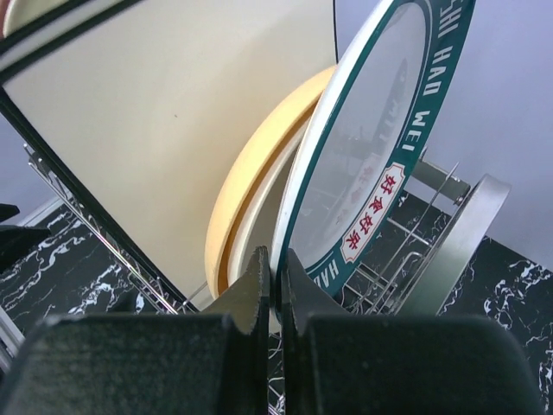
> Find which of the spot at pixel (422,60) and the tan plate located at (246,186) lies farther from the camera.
The spot at pixel (422,60)
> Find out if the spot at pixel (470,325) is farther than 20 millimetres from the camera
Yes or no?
Yes
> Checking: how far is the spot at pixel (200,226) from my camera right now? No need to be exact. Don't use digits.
Two hundred twenty-three millimetres
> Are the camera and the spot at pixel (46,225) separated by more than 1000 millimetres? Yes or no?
No
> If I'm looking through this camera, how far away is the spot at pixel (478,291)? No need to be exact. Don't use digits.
Six hundred eighteen millimetres
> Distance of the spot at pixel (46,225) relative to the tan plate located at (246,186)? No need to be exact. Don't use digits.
Seven hundred sixty-one millimetres
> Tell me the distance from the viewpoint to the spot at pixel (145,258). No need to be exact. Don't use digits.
Two hundred ten millimetres
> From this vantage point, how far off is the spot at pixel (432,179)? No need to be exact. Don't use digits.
Three hundred twenty-two millimetres
